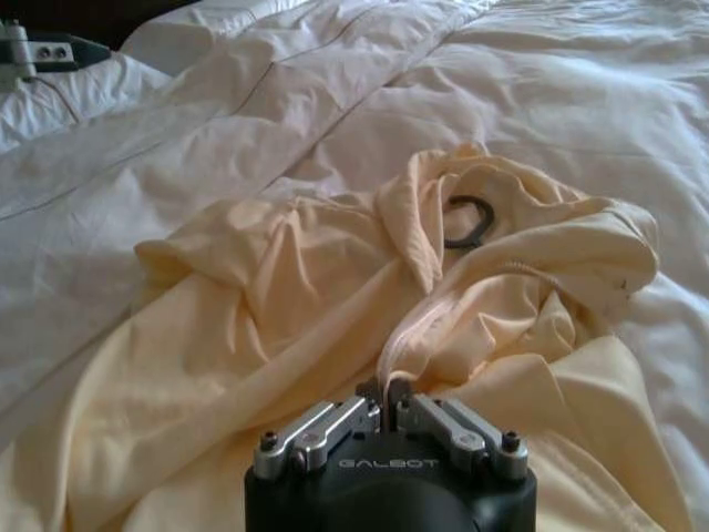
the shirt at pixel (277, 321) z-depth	37.7 centimeters.
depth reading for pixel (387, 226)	41.9 centimeters.
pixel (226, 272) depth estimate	37.7 centimeters.
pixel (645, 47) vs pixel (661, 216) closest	Pixel (661, 216).
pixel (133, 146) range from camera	60.0 centimeters.
